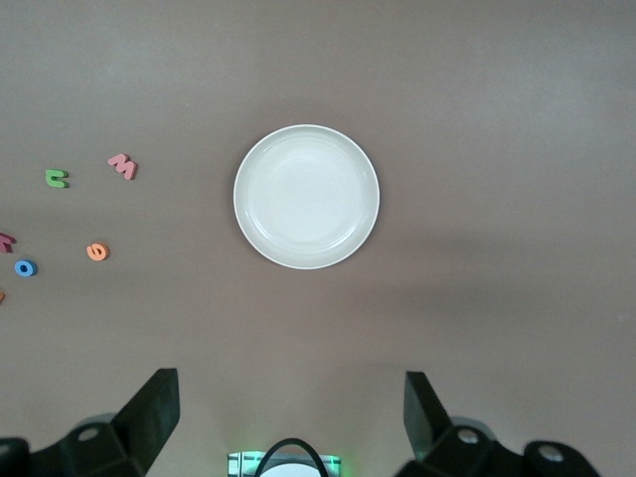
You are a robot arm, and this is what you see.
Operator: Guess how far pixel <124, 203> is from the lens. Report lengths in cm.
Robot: 54.1
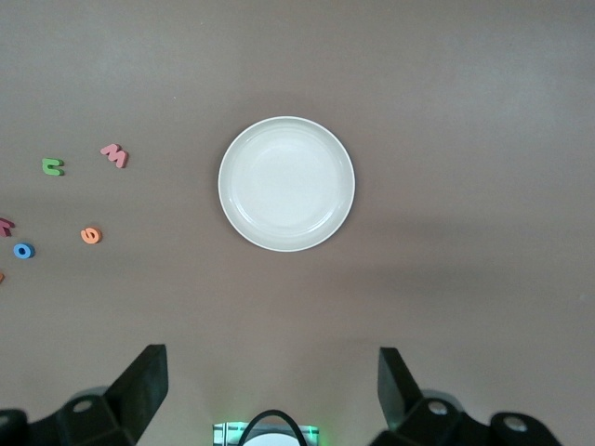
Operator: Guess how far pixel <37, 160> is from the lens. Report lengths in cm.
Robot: 52.6
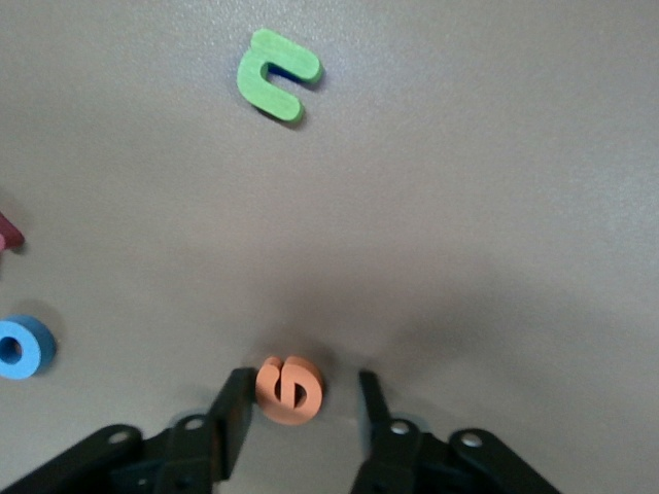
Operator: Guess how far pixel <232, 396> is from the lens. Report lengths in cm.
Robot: 13.5
